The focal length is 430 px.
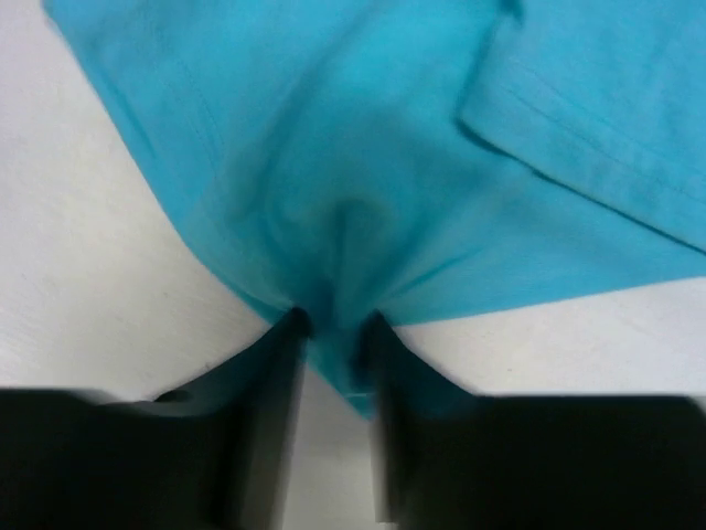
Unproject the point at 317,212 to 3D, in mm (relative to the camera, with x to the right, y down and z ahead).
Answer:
(-11, -18, 135)

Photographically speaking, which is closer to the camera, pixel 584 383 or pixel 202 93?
pixel 202 93

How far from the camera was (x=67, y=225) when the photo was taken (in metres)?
0.140

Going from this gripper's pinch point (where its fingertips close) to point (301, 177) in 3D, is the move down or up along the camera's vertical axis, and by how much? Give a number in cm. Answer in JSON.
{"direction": "up", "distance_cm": 4.5}

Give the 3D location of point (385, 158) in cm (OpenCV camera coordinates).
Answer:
(1.0, -3.4, 12.9)

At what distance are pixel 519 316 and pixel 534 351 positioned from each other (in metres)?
0.016

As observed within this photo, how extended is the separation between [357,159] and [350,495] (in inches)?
5.50

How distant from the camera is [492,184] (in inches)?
5.09

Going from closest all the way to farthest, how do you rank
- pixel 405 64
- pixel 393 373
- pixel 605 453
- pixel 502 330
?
pixel 605 453, pixel 393 373, pixel 405 64, pixel 502 330

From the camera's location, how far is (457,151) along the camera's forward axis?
0.127m

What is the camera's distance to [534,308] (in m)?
0.148

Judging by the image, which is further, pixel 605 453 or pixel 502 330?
pixel 502 330

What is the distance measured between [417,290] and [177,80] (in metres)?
0.097

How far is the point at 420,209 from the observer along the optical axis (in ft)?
0.438

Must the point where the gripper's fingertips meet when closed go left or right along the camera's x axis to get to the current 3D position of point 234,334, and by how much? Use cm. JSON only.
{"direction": "left", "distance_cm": 3.6}

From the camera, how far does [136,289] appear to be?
0.148m

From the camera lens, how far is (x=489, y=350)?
0.505 ft

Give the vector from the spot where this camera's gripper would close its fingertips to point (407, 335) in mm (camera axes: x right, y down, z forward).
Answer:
(25, 6, 3)

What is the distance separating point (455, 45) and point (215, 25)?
6.6 centimetres

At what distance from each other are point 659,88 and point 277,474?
14.2cm

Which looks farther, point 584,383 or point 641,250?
point 584,383

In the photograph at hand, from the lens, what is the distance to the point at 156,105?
12.5 centimetres

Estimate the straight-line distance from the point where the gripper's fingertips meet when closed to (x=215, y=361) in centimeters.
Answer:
4.8

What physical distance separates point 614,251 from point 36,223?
7.36 inches

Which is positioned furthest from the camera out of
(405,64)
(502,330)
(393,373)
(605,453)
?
(502,330)

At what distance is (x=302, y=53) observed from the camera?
0.119 meters

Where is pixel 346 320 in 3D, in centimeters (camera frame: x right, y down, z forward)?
(-0.2, 1.7, 14.8)
